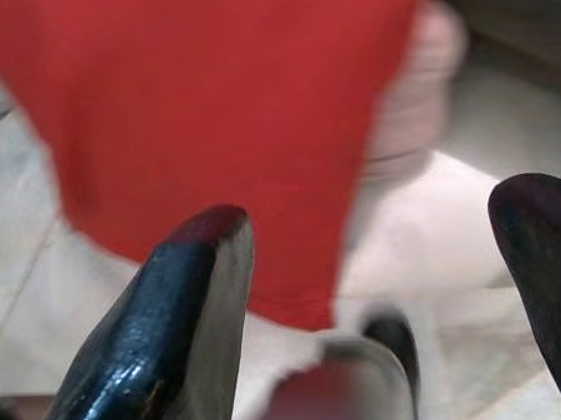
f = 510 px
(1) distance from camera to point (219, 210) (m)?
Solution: 0.090m or so.
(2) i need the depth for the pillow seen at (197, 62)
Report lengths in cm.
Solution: Roughly 34.1cm.
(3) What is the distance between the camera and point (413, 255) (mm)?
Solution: It's 642mm away.
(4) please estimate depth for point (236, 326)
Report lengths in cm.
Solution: Close to 8.9cm.
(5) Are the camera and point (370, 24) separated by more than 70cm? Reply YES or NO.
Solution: NO
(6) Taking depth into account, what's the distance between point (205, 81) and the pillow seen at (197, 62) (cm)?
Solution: Roughly 1.5cm in a straight line.
